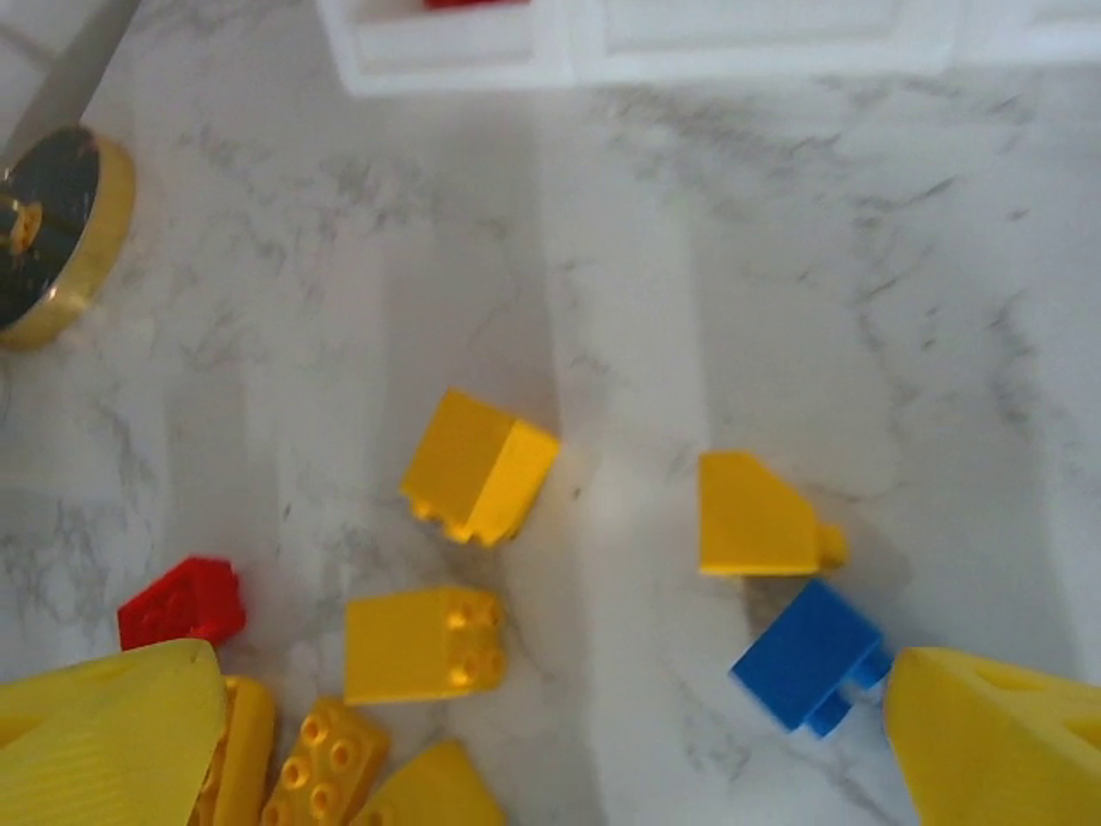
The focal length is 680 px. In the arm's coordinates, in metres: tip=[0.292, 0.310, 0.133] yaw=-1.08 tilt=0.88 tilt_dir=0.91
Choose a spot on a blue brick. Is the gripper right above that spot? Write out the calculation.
Blue brick: pixel (809, 658)
Going straight down, the gripper lands at: (741, 674)
Error right in the picture ~ 0.024 m
Error up in the picture ~ 0.004 m
Picture right, in the arm's axes = (cos(yaw), sin(yaw)) = (cos(-1.08), sin(-1.08)) = (0.471, -0.882)
Picture up, in the arm's axes = (-sin(yaw), cos(yaw)) = (0.882, 0.471)
Move = error right * picture right + error up * picture up = 0.024 * (0.471, -0.882) + 0.004 * (0.882, 0.471) = (0.015, -0.019) m
Goal = tip + move = (0.292, 0.310) + (0.015, -0.019) = (0.307, 0.291) m
Distance to move = sqrt(0.015**2 + (-0.019)**2) = 0.024 m
Lined up (within 0.02 m)? 0.024 >= 0.02, so no
